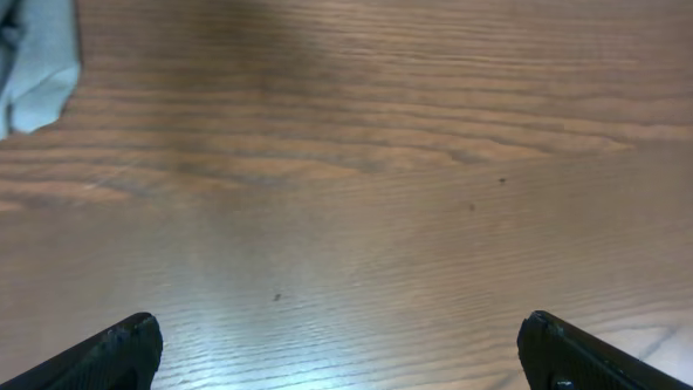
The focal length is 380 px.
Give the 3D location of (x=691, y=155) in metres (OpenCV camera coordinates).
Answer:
(0.363, -0.042, 0.400)

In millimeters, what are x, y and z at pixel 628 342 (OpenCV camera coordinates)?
(268, 140, 359)

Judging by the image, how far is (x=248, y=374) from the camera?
0.860ft

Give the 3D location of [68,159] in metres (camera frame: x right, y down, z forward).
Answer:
(-0.178, -0.022, 0.239)

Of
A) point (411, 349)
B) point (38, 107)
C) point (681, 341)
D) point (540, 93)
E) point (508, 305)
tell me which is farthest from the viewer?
point (681, 341)

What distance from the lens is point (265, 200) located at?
0.273 m

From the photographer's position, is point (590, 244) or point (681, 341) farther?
point (681, 341)

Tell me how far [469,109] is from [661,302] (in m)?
0.278

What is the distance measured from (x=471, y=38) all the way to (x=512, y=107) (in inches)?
2.78

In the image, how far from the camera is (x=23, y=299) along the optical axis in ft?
0.748

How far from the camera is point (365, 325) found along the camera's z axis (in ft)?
0.945

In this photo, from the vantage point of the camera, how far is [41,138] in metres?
0.236

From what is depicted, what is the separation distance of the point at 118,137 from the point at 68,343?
0.134 meters

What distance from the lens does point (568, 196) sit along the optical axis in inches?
13.79

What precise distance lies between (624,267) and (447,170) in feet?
0.688

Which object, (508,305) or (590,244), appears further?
(590,244)

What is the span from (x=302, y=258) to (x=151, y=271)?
10.1 centimetres

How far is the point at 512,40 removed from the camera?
0.343 metres

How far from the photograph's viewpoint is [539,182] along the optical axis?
0.342 meters

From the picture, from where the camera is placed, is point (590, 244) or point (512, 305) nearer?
point (512, 305)

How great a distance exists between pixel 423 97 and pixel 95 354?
0.289 metres

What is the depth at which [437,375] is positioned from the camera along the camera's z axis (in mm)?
302

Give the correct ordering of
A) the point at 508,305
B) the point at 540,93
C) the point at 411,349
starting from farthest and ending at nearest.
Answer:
the point at 540,93 > the point at 508,305 > the point at 411,349
